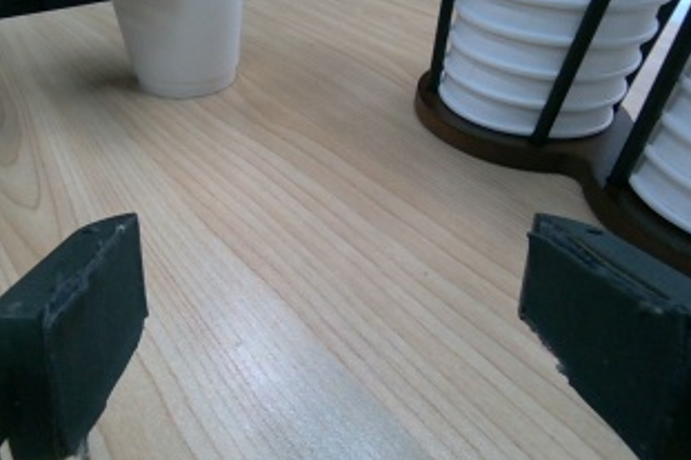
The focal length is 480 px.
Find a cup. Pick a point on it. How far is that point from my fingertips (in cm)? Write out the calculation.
Where the fingertips would meet: at (328, 247), depth ≈ 11.2 cm
Cup: at (181, 27), depth ≈ 25.0 cm
Ahead = object depth - fingertip depth = 25.0 - 11.2 = 13.8 cm
Right of the fingertips ≈ -6.5 cm
Down from the fingertips ≈ -10.4 cm
Total distance = √(ahead² + right² + down²) = √(13.8² + (-6.5)² + (-10.4)²) = 18.5 cm
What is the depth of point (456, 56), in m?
0.234
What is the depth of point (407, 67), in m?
0.315
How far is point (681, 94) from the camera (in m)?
0.170
